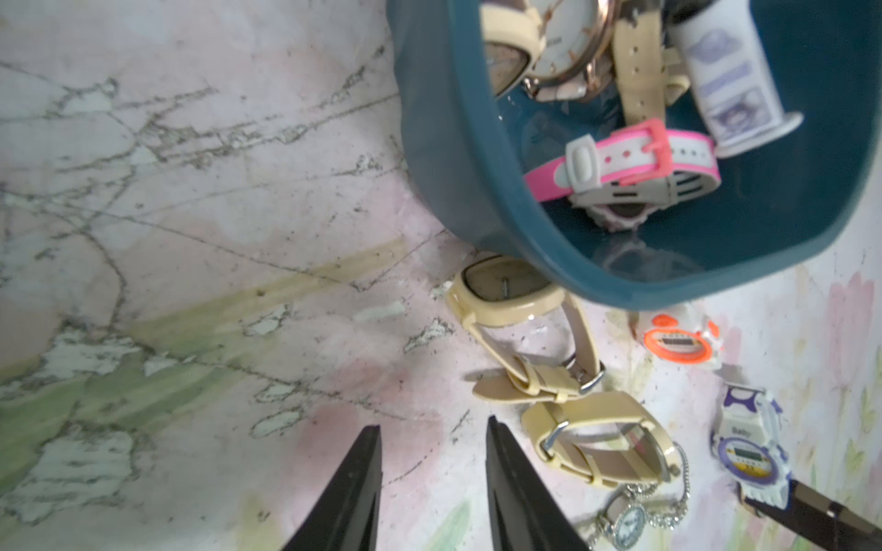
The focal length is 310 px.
State the gripper-frame displacement from the fingertips to the pink-and-white plastic-strap watch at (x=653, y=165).
a) right by 7.0 cm / up by 7.1 cm / forward by 4.0 cm
b) left by 7.0 cm / down by 7.1 cm / forward by 4.0 cm
c) left by 7.0 cm / up by 7.1 cm / forward by 4.0 cm
d) right by 7.0 cm / down by 7.1 cm / forward by 4.0 cm

a

Please say distance from gripper finger tip until the beige strap at (x=644, y=463).
a) 56.7 cm
b) 12.2 cm
c) 5.7 cm
d) 26.3 cm

b

